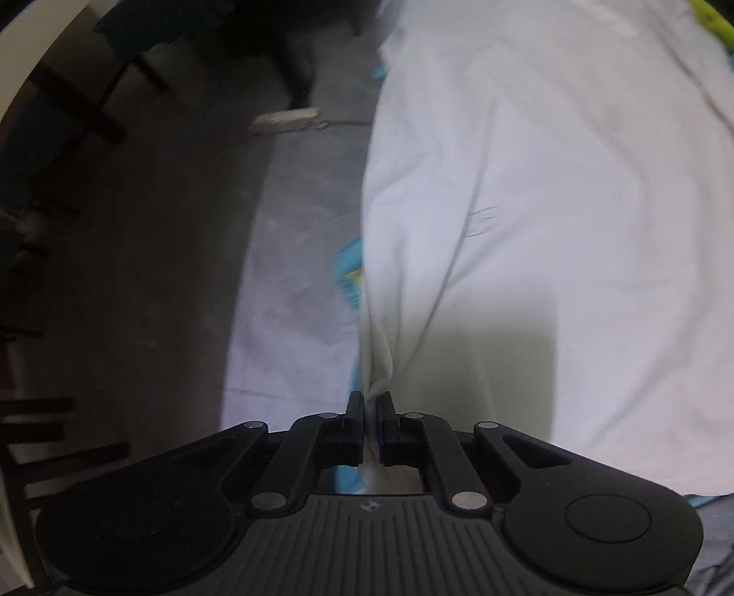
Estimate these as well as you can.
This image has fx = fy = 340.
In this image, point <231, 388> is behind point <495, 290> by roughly 528 millimeters.
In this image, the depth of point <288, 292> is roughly 702 millimeters.
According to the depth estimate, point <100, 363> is 787 millimeters from the camera.
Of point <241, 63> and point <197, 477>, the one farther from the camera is point <241, 63>.
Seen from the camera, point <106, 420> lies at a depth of 766 millimeters.
